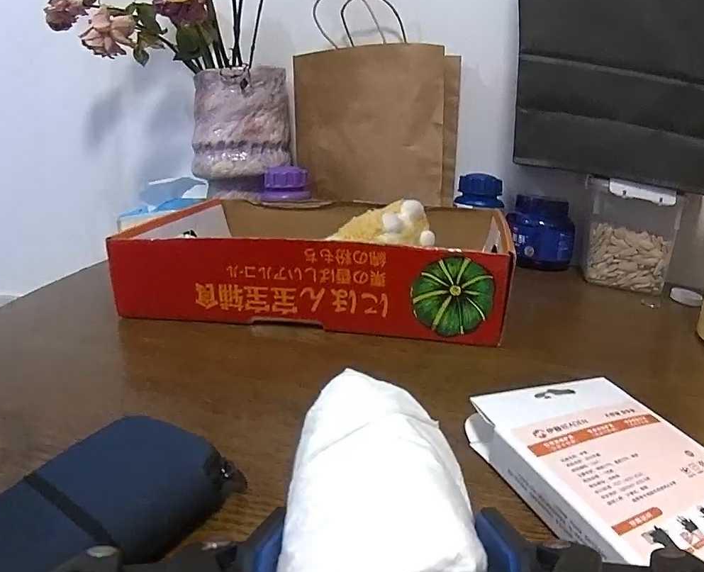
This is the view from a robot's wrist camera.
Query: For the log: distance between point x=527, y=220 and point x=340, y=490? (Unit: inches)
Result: 21.3 inches.
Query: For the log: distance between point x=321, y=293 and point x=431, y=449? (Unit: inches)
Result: 10.6 inches.
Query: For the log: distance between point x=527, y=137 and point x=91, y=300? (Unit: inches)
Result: 18.7 inches.
